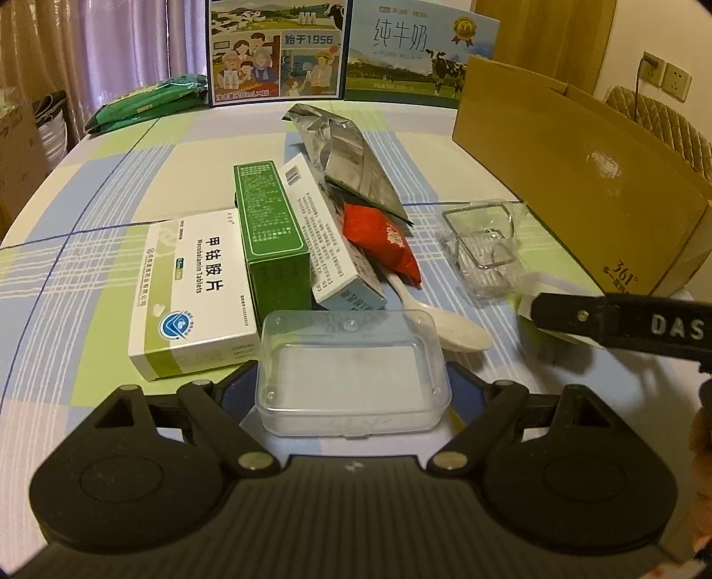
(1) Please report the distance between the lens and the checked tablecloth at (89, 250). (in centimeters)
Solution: Looks like 21.9 centimeters.
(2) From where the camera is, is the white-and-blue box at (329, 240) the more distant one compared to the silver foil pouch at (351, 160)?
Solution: No
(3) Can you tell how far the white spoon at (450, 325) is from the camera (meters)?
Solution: The depth is 0.182 meters.
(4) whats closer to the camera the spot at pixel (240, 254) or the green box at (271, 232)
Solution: the green box at (271, 232)
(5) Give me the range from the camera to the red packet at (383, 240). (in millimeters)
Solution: The camera is 201 millimeters from the red packet at (383, 240).
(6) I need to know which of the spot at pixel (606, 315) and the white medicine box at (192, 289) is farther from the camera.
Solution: The white medicine box at (192, 289) is farther.
